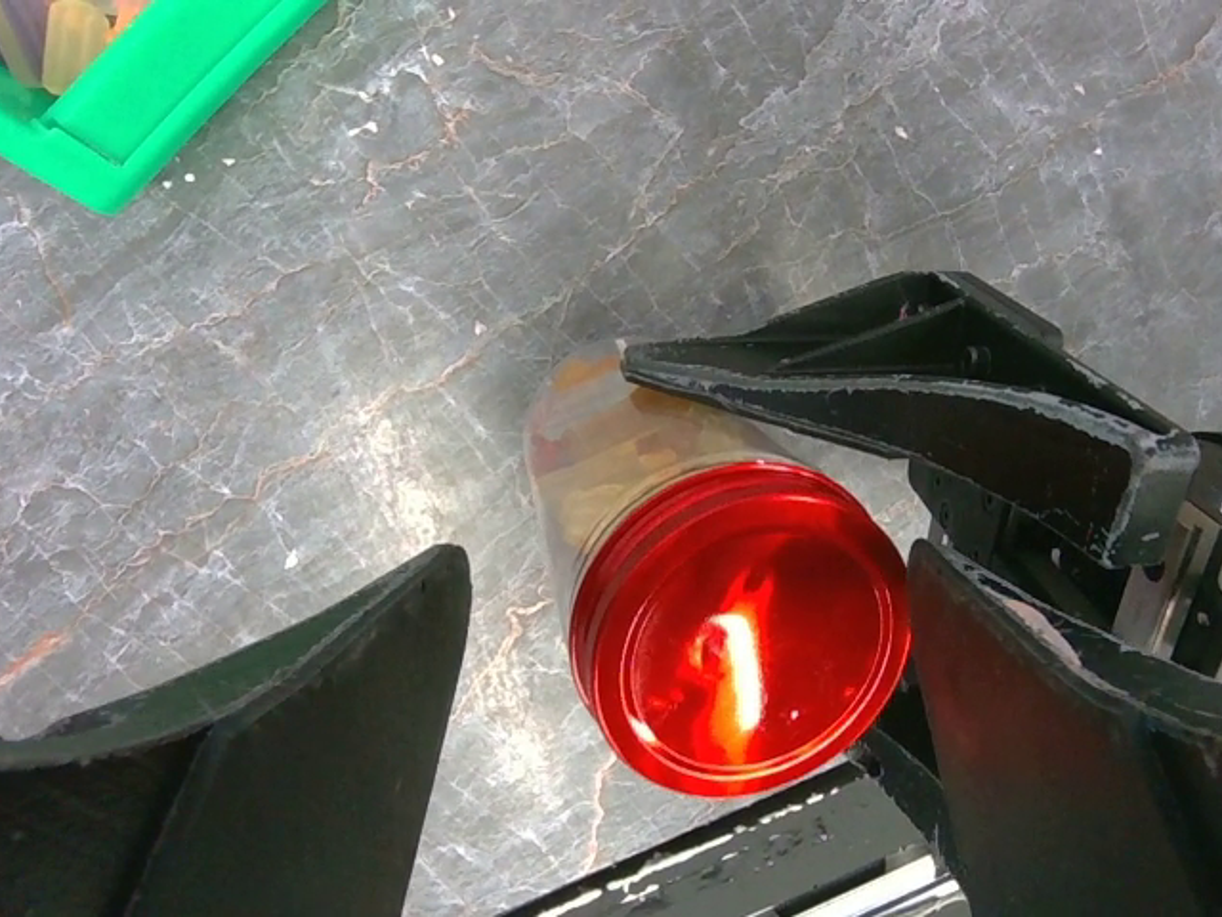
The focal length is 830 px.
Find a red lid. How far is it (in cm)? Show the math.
Position in the image: (739, 639)
Opposite edges: (598, 722), (883, 533)
Apparent span = sqrt((883 - 598)^2 + (722 - 533)^2) = 342 px
Real span ≈ 6.0 cm
Distance = focal length * real span / apparent span = 830 * 6.0 / 342 = 14.6 cm
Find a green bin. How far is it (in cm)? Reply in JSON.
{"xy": [94, 142], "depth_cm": 22.7}
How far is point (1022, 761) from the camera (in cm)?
9.8
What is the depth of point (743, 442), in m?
0.17
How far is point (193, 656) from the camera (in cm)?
29.0
